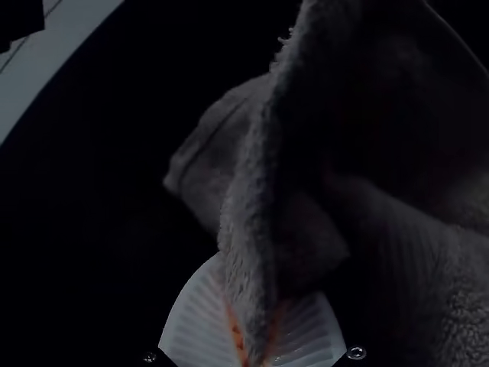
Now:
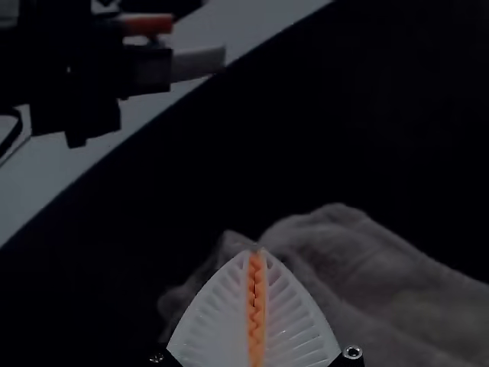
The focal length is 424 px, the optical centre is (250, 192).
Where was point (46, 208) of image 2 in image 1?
[16, 129]
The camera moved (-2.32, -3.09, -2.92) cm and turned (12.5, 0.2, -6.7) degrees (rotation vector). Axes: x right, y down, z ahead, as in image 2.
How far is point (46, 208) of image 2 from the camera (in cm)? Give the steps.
Same point in image 1: (16, 129)
Lens distortion: too large to triangulate
Depth by eye ≈ 42.8 cm
